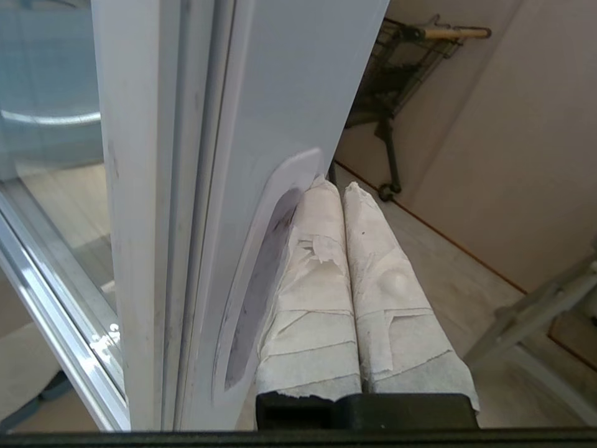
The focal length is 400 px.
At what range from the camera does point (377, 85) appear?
160.4 centimetres

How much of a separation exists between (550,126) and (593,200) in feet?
1.071

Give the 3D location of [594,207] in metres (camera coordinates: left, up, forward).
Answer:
(-1.121, 0.062, 1.492)

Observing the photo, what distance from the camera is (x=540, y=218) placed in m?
1.644

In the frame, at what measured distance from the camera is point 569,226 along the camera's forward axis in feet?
5.178

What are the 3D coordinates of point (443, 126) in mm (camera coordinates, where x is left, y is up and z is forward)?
(-643, 432, 1770)

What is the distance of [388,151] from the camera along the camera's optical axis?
1.977 m

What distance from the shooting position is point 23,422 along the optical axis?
2.399 ft

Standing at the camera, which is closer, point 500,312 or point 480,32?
point 480,32

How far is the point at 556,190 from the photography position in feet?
5.122

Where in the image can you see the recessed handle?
[263,280]

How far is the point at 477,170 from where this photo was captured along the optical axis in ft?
5.729

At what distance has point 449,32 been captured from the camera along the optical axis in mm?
1349

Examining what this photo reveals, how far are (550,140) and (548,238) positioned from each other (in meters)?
0.416

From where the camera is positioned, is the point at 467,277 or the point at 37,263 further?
the point at 467,277

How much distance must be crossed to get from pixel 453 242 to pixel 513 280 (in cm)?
32.0

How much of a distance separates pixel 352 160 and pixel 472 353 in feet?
3.770
